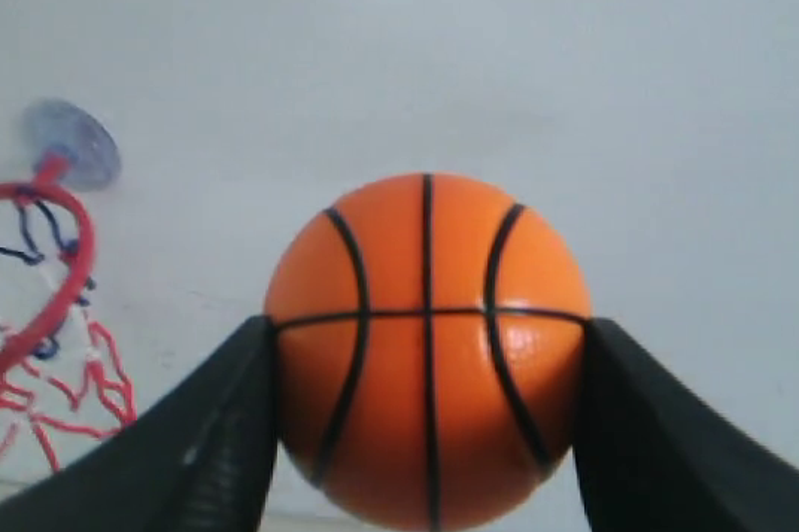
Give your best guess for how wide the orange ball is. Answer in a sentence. The span of the orange ball from edge to edge is 4.5 centimetres.
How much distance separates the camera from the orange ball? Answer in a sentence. The camera is separated from the orange ball by 10.3 centimetres.
